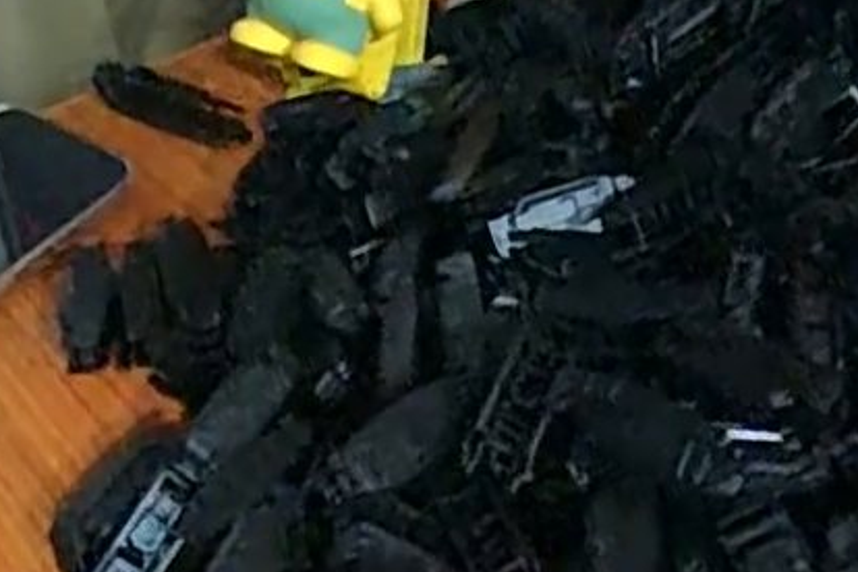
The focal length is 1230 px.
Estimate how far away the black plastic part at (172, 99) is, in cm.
52.7
